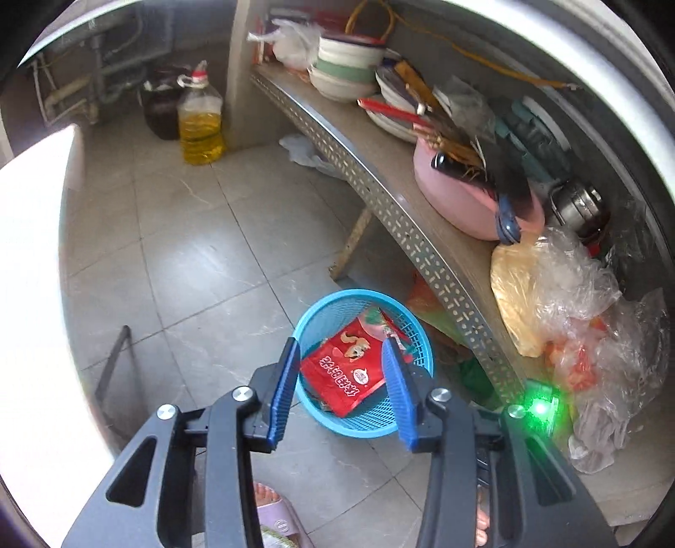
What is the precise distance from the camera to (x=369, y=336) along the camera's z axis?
52.0 centimetres

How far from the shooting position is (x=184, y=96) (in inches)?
21.80

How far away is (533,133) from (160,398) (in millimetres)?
984

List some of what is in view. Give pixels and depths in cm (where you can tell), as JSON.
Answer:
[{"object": "red snack bag", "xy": [344, 375], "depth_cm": 48.3}, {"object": "oil bottle", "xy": [198, 122], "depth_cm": 64.6}, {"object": "pink basin", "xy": [464, 202], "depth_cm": 31.7}, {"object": "round blue mesh waste basket", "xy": [418, 337]}, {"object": "perforated metal shelf", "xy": [405, 219], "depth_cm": 37.3}]

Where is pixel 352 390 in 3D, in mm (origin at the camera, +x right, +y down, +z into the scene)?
(31, 208, 473)

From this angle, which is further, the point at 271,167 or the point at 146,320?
the point at 271,167

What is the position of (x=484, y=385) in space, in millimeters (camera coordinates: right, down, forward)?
(409, 282, 600)

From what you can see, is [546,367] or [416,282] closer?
[546,367]

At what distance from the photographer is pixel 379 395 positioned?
51.7 centimetres

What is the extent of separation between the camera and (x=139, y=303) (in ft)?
1.704

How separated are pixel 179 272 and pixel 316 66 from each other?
0.614 meters

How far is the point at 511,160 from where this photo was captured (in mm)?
344

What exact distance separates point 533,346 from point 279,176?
0.868 m

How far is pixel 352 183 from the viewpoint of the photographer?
1.437 ft

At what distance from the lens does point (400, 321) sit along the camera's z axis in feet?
1.587

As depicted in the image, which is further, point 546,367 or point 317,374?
point 317,374

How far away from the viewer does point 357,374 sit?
0.488 m

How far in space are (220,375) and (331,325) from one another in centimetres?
27.8
